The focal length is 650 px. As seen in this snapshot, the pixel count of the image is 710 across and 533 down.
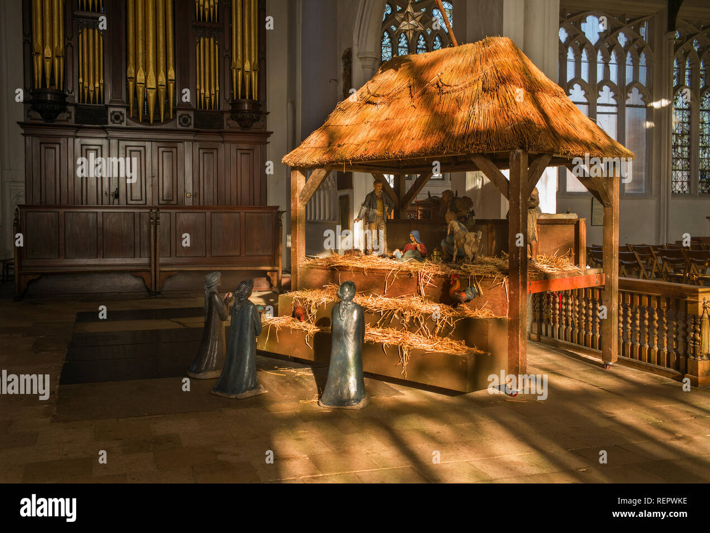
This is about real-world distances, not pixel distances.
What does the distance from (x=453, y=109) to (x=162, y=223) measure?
8.18 metres

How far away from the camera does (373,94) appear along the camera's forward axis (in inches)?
291

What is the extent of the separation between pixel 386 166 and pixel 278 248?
5868 millimetres

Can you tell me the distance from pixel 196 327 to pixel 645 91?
1585 cm

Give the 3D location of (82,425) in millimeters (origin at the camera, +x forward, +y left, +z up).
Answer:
(4933, 2066, -1206)

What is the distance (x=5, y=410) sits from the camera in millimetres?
5318

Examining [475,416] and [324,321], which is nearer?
[475,416]

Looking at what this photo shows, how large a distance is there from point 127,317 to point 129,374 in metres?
3.90

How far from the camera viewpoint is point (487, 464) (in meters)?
4.19

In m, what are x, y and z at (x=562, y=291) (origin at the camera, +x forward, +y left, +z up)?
(7.94, -2.53, -0.30)

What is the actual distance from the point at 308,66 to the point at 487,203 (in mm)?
8128

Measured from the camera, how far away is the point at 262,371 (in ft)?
22.3

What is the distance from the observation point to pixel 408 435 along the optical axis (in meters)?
4.76

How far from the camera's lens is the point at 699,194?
19.4 meters

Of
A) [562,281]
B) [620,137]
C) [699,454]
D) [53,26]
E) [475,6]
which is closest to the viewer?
[699,454]

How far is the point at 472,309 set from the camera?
6.17 m

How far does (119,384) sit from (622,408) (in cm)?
455

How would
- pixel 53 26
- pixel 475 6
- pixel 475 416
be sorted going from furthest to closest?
pixel 53 26, pixel 475 6, pixel 475 416

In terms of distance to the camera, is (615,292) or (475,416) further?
(615,292)

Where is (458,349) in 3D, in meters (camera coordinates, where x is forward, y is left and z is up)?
(5.89, -0.94, -0.75)

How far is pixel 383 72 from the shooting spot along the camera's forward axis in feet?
25.0

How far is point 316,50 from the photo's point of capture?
49.6 feet

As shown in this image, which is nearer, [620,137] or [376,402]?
[376,402]
